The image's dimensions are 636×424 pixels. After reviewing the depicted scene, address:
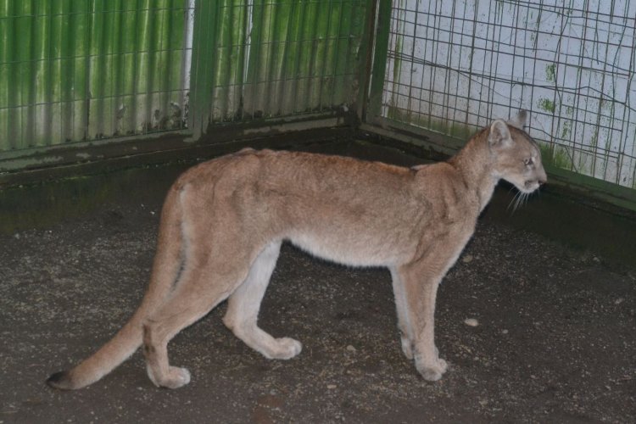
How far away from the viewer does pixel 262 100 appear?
28.5 ft

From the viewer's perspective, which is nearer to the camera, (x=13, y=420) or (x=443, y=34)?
(x=13, y=420)

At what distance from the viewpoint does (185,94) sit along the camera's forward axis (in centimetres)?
828

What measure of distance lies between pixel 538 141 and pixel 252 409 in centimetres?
369

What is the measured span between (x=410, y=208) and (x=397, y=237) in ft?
0.60

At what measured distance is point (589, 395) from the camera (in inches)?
242

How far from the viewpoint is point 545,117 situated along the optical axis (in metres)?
8.21

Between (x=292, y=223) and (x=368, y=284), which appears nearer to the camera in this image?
(x=292, y=223)

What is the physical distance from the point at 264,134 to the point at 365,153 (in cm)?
103

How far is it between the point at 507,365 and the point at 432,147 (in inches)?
111

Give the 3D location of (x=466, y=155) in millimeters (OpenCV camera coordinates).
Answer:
(896, -340, 6488)

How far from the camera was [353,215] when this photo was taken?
607cm

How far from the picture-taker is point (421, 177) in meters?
6.29

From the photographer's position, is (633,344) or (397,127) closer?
(633,344)

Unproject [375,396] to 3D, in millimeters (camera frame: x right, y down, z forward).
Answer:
(316, 1019, 5953)

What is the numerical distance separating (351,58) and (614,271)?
2.83 metres

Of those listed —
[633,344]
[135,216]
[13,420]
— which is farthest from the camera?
[135,216]

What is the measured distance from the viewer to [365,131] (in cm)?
926

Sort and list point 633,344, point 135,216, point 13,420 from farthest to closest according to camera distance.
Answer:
point 135,216, point 633,344, point 13,420

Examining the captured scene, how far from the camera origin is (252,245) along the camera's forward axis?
578 centimetres

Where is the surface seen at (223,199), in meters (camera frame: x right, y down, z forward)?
(-0.50, -0.07, 5.71)

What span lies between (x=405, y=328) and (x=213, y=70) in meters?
2.92

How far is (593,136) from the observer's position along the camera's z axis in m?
8.02
